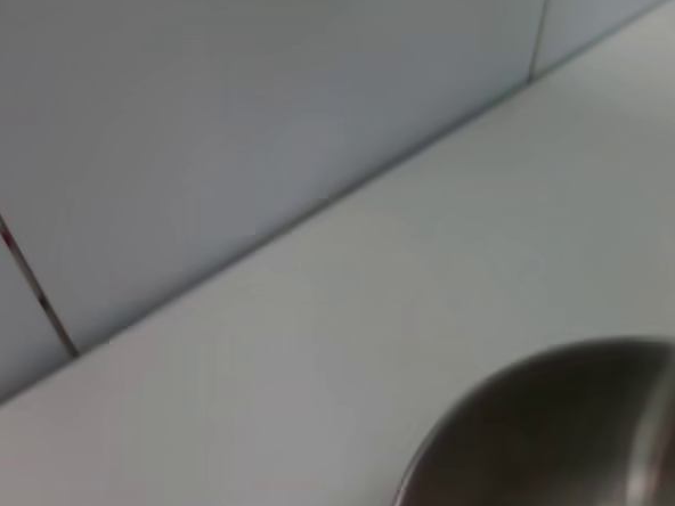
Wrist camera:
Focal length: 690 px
Is point (323, 209) less than 40 inches away from where the picture was taken? Answer yes or no.
=> yes
How far into the scene is point (62, 256), counting from the camera? Reply in plain English.
=> The camera is 14.4 inches from point (62, 256).
Point (161, 310) further away than point (579, 172)? Answer yes or no.
=> no
